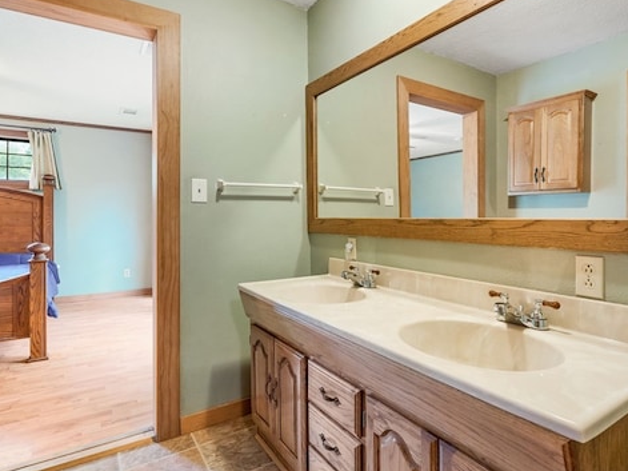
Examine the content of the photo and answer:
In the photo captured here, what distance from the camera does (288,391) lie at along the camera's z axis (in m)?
1.45

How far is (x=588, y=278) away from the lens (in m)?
0.96

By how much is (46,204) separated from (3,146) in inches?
34.4

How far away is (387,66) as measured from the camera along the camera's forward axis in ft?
5.29

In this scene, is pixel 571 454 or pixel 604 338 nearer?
pixel 571 454

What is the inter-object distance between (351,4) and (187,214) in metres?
1.33

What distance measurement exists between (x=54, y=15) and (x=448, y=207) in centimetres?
188

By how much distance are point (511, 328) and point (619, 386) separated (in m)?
0.38

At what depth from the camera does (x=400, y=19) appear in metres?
1.53

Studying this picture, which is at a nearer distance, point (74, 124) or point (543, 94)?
point (543, 94)

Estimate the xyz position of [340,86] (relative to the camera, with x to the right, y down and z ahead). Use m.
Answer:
(0.15, -0.79, 1.92)

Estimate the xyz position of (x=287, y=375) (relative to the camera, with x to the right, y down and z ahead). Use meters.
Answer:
(-0.10, 0.53, 1.45)

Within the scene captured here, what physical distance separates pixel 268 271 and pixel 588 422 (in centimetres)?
171

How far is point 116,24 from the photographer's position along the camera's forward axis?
1.76 m

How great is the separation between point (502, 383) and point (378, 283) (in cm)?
101

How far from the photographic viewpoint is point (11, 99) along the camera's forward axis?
13.1 feet

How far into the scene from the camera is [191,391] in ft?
6.37

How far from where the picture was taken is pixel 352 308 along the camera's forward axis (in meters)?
1.30

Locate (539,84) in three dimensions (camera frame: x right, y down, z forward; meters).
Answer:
(0.68, -0.45, 1.06)

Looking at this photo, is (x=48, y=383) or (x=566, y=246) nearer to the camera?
(x=566, y=246)

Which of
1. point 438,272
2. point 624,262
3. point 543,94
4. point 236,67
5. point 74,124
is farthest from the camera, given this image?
point 74,124

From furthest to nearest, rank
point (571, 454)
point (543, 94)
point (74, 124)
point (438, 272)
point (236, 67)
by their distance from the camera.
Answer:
point (74, 124), point (236, 67), point (438, 272), point (543, 94), point (571, 454)

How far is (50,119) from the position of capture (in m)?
4.73
